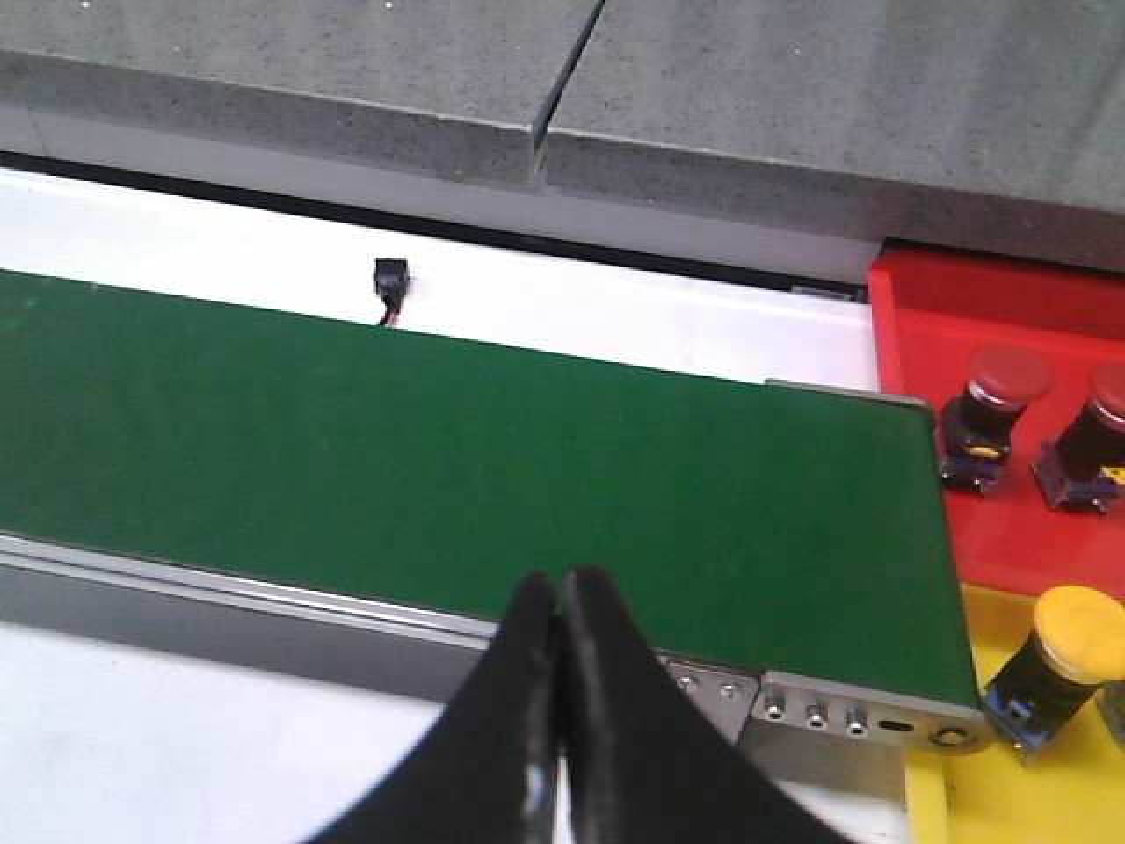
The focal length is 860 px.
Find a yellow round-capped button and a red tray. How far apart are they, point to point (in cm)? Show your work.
Yellow round-capped button: at (1080, 623), depth ≈ 31.8 cm
Red tray: at (939, 303), depth ≈ 55.7 cm
Gap in the image plane ≈ 15.3 cm
Depth gap = 55.7 - 31.8 = 23.9 cm
Distance = sqrt(gap in the image plane^2 + depth gap^2) = sqrt(15.3^2 + 23.9^2) = 28.4 cm
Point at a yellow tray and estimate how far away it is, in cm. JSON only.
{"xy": [978, 799], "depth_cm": 34.6}
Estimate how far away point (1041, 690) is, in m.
0.33
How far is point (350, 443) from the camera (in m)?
0.37
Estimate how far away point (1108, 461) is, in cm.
42.4
